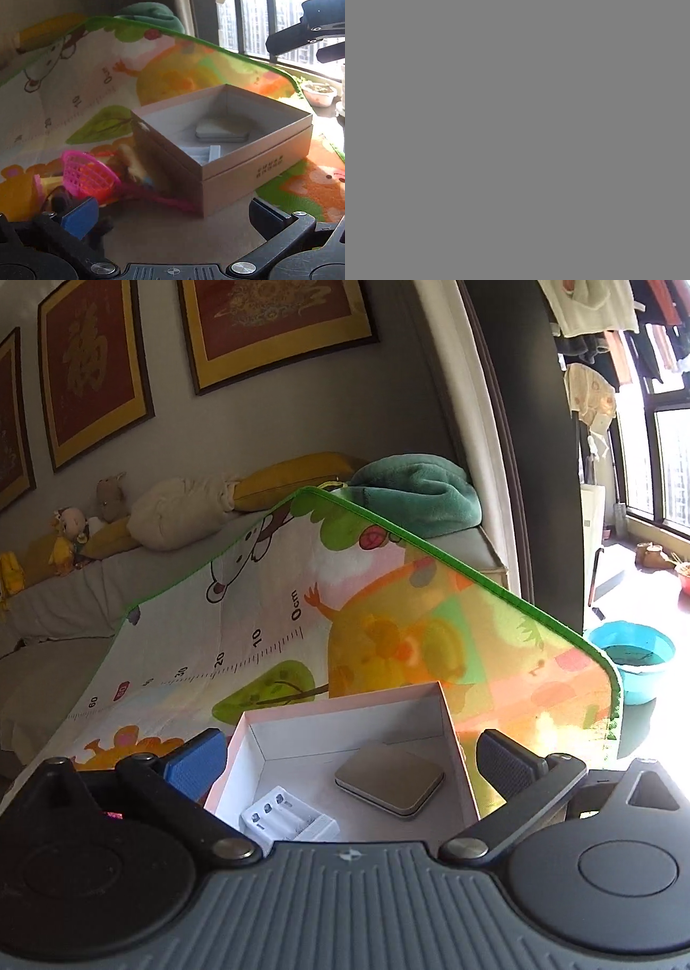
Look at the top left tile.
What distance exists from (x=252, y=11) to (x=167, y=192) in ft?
10.722

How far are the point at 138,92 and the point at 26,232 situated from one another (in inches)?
18.78

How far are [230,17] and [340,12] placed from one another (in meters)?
3.620

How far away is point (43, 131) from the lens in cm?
55.4

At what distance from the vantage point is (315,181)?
0.881 ft

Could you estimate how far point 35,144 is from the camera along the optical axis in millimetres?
489

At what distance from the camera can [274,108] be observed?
0.353 m

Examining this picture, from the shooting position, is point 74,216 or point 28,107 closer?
point 74,216

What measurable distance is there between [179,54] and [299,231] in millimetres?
514

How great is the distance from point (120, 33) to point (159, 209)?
1.603 ft

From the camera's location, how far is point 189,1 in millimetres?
822

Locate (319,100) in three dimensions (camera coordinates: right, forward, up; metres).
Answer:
(1.294, 1.797, 0.345)

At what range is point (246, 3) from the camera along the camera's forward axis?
2.801 metres

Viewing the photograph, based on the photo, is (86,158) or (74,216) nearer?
(74,216)

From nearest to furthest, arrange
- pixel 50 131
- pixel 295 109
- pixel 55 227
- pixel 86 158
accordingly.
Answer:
pixel 55 227 → pixel 86 158 → pixel 295 109 → pixel 50 131

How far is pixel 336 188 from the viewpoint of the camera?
24.7 centimetres

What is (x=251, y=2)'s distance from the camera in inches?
106.79

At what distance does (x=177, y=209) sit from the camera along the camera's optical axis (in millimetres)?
262

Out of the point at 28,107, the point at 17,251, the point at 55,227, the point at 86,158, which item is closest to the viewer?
the point at 17,251

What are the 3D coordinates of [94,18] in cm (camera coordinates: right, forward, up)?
(-23.6, 63.3, 37.0)

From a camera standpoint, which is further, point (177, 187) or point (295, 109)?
point (295, 109)

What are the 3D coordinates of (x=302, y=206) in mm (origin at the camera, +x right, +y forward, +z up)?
(148, 236, -76)

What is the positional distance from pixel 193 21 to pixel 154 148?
2.443 ft
